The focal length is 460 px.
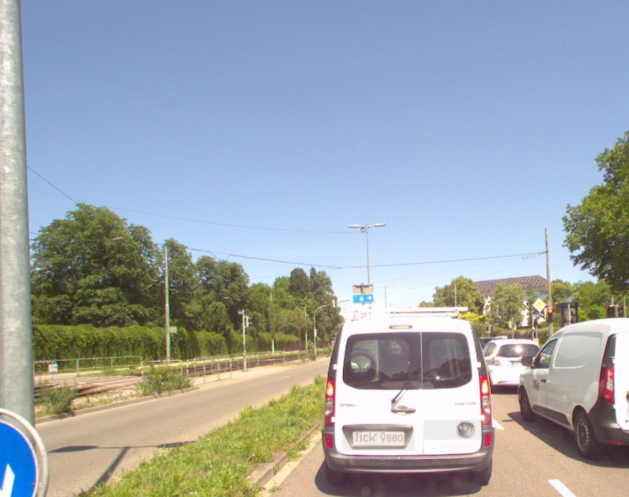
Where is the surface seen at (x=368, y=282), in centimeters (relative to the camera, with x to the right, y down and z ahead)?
(348, 208, 2877)

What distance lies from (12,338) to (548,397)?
29.9 meters

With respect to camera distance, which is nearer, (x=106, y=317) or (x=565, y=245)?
(x=565, y=245)

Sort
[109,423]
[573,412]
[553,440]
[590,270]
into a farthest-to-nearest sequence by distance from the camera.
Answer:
[590,270] > [109,423] > [553,440] > [573,412]

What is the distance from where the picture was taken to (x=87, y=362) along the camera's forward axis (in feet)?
113

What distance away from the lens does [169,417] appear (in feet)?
34.3

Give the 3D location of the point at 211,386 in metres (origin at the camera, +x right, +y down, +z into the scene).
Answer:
(-3.92, 5.37, 18.58)

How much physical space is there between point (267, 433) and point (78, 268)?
150 feet

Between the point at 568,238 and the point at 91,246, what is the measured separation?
136ft

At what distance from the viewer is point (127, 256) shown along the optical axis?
45.2 m

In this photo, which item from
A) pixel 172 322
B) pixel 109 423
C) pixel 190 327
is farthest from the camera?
pixel 190 327

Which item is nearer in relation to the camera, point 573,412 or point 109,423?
point 573,412

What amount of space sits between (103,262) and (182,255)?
6786mm

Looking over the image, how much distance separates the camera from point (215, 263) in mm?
72241

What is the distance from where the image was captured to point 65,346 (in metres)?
32.4

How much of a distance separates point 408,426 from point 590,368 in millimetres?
2640

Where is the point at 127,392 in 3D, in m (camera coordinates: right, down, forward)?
(-6.51, 5.15, 17.33)

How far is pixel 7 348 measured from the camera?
92.7 feet

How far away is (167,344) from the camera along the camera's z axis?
146ft

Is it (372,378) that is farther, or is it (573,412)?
(573,412)

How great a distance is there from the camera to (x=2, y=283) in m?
28.9

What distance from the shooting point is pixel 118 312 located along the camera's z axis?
44.9 meters

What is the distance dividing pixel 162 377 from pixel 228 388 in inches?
90.1
